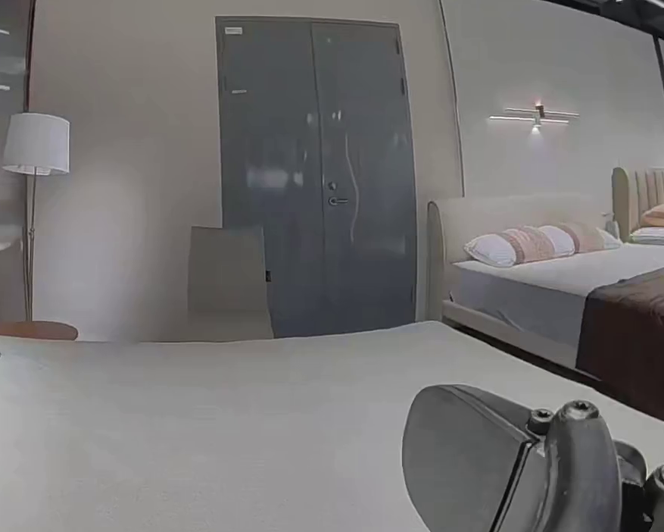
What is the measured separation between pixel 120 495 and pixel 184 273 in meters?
2.34

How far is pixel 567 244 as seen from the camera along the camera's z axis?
9.930 ft

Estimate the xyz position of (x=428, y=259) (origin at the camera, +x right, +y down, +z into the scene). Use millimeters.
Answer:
(746, -32, 3316)

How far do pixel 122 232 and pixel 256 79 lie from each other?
4.635ft

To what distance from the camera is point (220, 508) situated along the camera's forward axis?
1.824ft

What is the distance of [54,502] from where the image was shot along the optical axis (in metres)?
0.48

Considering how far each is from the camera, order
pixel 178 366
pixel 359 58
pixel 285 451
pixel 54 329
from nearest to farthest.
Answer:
pixel 285 451
pixel 178 366
pixel 54 329
pixel 359 58

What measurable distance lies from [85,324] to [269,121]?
1.90 meters

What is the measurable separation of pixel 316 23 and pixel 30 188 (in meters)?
2.40

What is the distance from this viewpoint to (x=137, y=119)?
2532 mm

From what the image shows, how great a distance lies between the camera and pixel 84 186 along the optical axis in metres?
2.45

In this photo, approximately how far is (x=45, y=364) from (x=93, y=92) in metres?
2.21

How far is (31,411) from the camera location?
28.27 inches

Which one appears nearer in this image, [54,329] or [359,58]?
[54,329]

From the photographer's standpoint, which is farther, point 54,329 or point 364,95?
point 364,95

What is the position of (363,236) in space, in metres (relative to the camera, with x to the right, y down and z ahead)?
(0.228, -0.211, 3.161)

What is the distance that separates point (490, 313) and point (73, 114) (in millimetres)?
3021

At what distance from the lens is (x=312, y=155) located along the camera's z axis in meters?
2.97

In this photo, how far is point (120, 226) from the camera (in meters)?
2.56

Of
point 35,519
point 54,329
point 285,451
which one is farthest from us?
point 54,329

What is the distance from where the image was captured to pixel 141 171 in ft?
8.46

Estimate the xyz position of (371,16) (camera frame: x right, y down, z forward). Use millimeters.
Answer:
(413, -1885, 3001)

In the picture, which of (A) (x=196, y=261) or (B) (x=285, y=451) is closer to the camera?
(B) (x=285, y=451)
